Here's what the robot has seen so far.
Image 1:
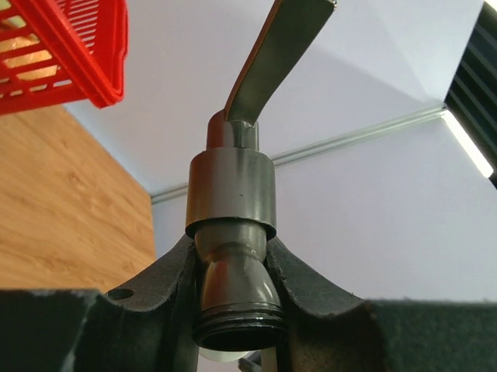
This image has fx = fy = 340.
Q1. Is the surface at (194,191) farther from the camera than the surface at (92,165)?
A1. Nope.

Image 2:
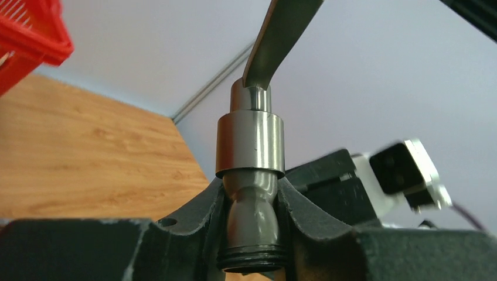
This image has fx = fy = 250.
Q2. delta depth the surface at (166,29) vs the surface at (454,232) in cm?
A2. 65.7

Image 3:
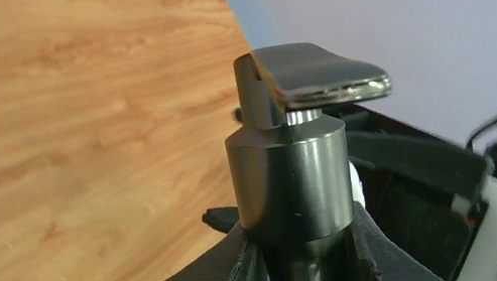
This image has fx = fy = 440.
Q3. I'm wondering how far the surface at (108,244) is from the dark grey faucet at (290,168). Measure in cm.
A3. 41.1

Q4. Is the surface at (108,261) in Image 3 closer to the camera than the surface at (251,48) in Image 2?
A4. Yep.

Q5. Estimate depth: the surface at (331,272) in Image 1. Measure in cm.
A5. 87.4

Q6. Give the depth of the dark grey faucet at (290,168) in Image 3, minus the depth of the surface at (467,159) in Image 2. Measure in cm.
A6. -58.9

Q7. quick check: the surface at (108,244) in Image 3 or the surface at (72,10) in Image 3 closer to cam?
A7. surface at (108,244) in Image 3

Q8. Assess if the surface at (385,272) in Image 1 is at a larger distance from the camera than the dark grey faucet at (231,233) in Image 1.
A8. Yep.

